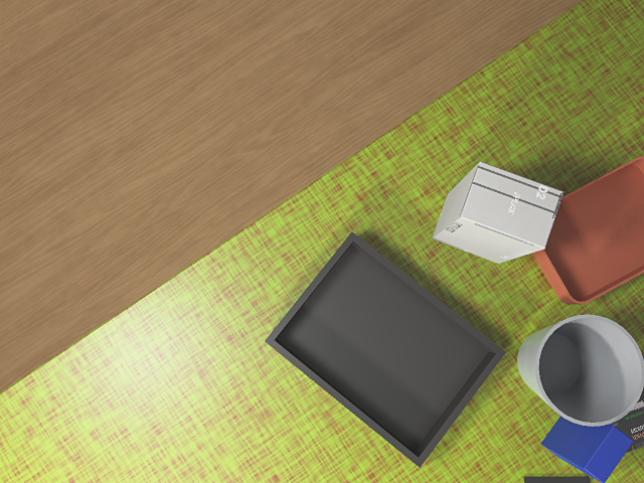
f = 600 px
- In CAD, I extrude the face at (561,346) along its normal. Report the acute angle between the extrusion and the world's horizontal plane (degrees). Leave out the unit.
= 90
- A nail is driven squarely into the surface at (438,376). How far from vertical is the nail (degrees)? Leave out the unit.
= 0
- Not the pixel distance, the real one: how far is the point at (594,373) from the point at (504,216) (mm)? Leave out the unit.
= 196
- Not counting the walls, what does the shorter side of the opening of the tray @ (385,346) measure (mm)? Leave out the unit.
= 117
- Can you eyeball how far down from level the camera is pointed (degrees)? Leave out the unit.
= 83
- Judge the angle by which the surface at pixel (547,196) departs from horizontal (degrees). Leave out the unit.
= 0
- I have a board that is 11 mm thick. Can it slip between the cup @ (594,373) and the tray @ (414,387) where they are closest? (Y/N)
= Y.
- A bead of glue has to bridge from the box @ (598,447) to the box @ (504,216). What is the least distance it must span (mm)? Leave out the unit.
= 151
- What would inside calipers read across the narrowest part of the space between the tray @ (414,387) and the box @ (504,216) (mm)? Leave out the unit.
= 48
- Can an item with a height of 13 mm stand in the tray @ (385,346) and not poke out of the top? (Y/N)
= Y.
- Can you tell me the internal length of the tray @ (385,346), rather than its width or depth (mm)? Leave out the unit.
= 167
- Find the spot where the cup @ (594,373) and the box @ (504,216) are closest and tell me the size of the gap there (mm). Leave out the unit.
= 61
